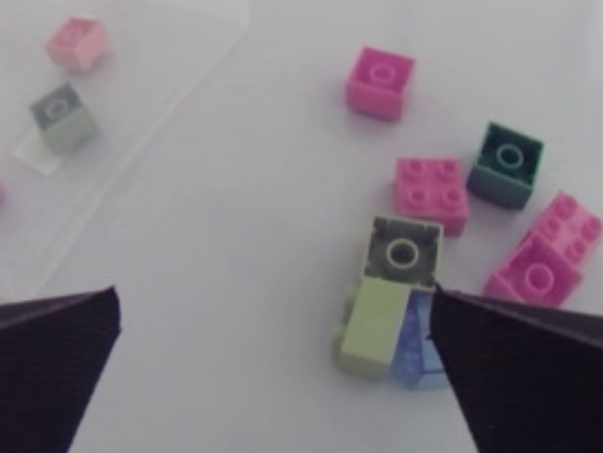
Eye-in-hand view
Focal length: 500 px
Quick one: depth of the spot at pixel (20, 9)? Answer: 14.1 cm
how about the spot at pixel (29, 100), is it farther than 9 cm from the camera
Yes or no? Answer: yes
Please report the distance between the lens and the spot at pixel (411, 27). Answer: 30.5 cm
